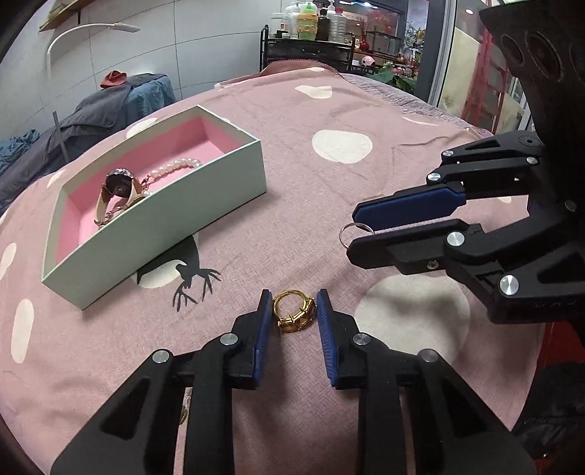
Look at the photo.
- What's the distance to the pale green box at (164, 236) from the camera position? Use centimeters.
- 14.8 cm
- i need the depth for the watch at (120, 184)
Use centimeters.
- 17.7 cm
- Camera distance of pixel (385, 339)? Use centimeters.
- 10.5 cm
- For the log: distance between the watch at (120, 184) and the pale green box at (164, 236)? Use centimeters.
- 10.1 cm
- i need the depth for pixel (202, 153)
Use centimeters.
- 23.8 cm
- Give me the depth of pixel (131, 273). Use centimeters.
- 14.5 cm
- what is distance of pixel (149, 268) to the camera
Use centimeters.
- 14.7 cm
